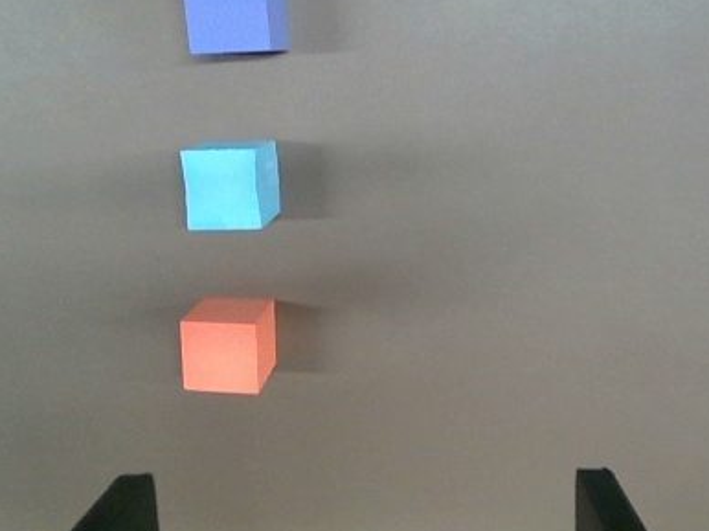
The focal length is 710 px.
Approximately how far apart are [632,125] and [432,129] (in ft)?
0.515

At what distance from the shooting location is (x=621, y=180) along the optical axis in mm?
548

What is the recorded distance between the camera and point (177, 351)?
654 millimetres

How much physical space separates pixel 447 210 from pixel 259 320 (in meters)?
0.176

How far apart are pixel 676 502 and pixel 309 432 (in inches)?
13.24

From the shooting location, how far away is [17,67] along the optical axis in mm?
595

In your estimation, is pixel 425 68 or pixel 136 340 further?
pixel 136 340

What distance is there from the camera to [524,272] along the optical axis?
0.584m

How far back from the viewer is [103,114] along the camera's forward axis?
596 mm

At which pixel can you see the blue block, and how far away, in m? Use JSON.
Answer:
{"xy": [228, 186], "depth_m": 0.532}

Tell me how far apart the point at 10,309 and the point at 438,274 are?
0.385 metres

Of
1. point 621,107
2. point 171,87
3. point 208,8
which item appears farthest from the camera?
point 171,87

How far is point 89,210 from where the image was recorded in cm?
62.5

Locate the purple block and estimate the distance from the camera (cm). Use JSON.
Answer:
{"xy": [232, 6], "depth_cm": 49.6}

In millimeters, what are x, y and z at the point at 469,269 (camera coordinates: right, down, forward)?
(96, 3, 590)

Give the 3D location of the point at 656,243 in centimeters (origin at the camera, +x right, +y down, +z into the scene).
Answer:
(24.6, -1.8, 55.9)

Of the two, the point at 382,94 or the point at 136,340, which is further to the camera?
the point at 136,340

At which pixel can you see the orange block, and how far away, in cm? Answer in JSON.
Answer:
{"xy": [228, 342], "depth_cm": 57.8}

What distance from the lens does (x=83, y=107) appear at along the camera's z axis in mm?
597

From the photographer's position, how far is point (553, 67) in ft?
1.738
